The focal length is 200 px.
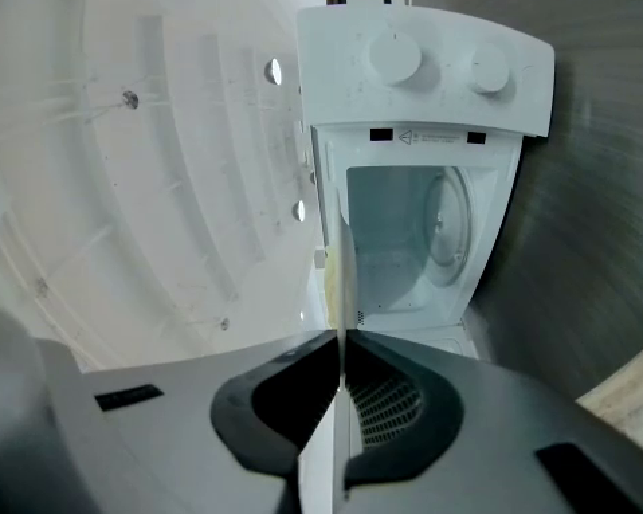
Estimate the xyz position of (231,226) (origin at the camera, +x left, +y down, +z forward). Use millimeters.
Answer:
(2108, -686, 4556)

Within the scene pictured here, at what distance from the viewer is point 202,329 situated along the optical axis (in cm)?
354.6

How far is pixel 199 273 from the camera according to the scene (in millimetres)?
3668

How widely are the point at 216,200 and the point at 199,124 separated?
158.5 centimetres

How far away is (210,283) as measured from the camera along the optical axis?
393.7cm

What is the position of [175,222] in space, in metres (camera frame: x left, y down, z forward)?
(2.514, -0.535, 3.096)

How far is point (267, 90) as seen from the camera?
507.8 cm

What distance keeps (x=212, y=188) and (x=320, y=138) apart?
4.50 m

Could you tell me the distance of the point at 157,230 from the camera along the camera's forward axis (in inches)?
108.21

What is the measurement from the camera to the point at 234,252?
15.386ft

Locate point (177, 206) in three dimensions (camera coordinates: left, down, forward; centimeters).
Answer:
(252.9, -82.4, 313.8)

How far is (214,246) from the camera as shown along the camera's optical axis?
13.290ft

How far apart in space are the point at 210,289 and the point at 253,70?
5.78 metres

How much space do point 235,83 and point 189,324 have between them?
5337 mm

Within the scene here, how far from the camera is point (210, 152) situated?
3627 millimetres

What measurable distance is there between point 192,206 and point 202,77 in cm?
261.2

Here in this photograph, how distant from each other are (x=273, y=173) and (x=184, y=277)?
162.04 inches

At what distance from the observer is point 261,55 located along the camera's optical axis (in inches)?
158.32
